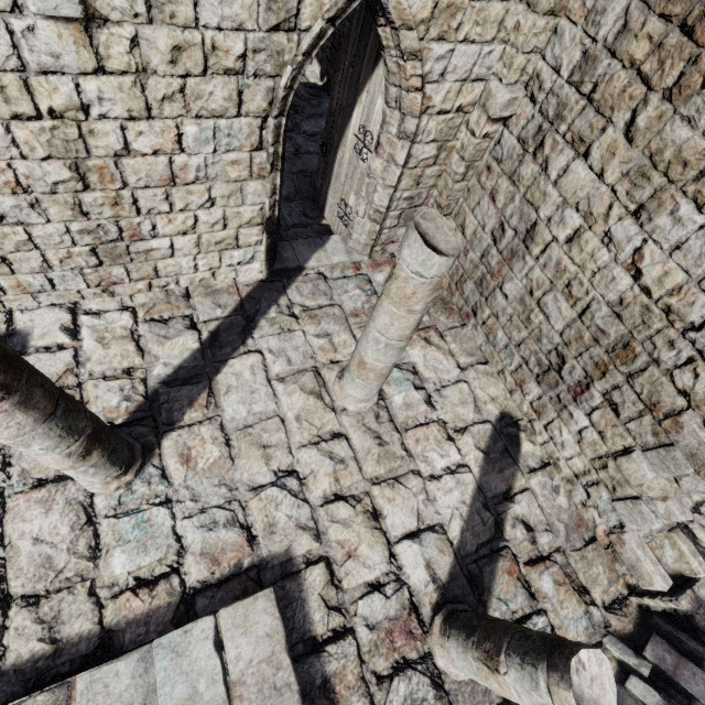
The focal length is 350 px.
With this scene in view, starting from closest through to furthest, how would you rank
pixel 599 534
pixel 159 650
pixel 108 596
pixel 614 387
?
pixel 159 650 → pixel 108 596 → pixel 614 387 → pixel 599 534

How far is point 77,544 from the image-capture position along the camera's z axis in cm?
407

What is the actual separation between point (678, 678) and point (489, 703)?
244 centimetres

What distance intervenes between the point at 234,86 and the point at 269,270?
3.01 meters

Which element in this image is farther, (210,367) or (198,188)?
(210,367)

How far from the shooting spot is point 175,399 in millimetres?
5160

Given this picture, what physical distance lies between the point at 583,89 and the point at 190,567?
737cm

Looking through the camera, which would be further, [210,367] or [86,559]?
[210,367]

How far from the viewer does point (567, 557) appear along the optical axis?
516 cm

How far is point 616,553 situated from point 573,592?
0.91m

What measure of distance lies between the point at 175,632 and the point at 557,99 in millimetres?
7594

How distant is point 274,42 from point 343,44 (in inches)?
88.6

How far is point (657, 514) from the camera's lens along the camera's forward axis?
4562 millimetres

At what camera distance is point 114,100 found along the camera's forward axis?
12.1ft

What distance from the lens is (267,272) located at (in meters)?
6.60

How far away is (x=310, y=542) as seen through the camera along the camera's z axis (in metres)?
4.55

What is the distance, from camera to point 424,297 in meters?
3.33

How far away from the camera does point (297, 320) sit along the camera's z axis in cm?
626

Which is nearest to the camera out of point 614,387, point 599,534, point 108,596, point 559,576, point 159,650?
point 159,650

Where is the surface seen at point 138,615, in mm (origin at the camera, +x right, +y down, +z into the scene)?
(-2346, 2876, 3859)

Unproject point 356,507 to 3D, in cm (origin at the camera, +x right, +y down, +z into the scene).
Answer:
(5, 214, 488)

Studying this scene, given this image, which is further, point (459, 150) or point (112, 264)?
point (459, 150)

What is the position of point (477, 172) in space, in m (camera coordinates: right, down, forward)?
(2.09, -3.01, 5.89)
